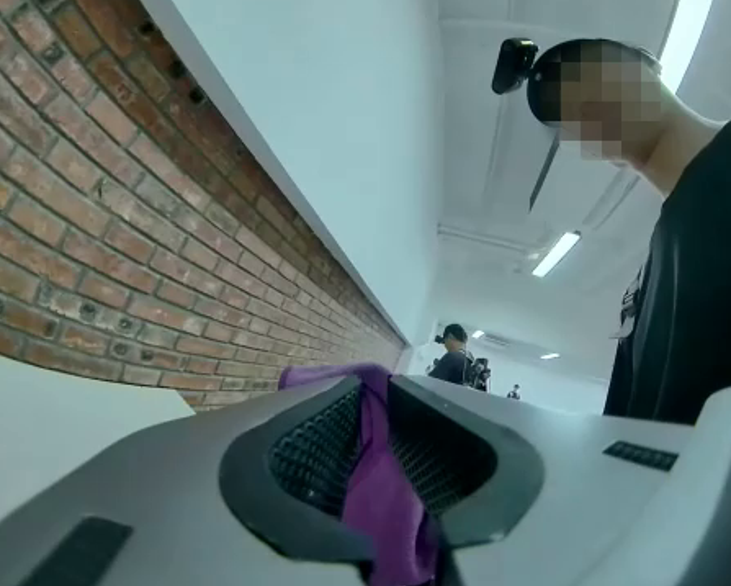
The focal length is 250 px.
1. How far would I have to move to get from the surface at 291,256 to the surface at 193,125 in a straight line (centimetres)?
57.6 cm.
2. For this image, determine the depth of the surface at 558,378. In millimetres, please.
4518 mm.
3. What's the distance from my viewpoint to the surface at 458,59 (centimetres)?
125.3 cm.
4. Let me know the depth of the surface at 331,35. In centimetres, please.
47.4 cm.
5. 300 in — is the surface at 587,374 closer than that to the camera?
Yes.
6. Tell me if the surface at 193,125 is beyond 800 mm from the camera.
No.
